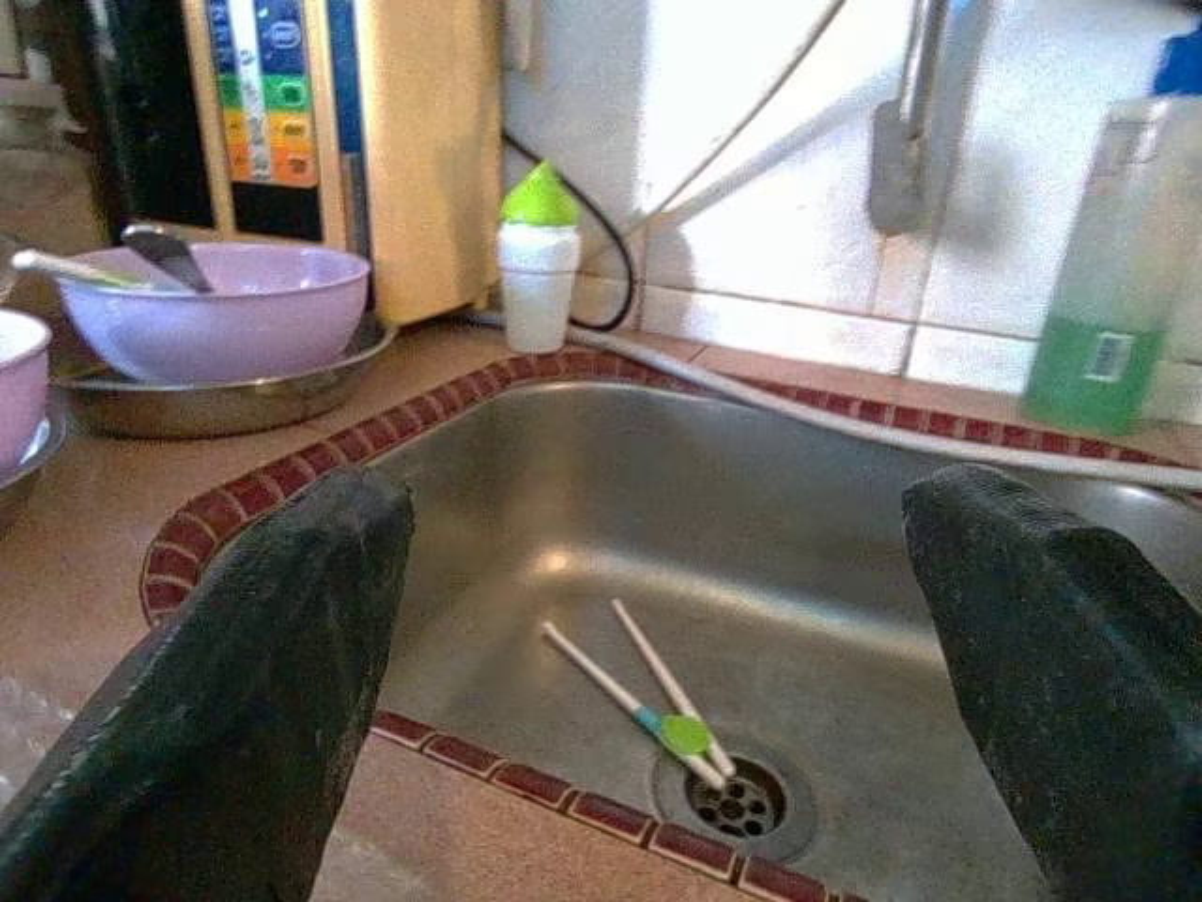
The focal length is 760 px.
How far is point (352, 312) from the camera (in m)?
0.379
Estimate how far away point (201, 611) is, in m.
0.063
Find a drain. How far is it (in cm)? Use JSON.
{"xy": [765, 816], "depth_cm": 36.6}
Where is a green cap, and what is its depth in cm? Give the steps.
Location: (539, 202)
Endpoints: (508, 194), (570, 194)
Apparent size = 570 − 508 = 62 px
Real size ≈ 3.8 cm
Distance from the camera = focal length × real size ÷ apparent size = 760 × 3.8 ÷ 62 = 46.6 cm
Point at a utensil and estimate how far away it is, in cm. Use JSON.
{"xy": [153, 243], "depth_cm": 32.0}
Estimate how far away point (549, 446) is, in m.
0.488
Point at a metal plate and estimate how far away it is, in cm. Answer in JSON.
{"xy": [115, 404], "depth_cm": 31.8}
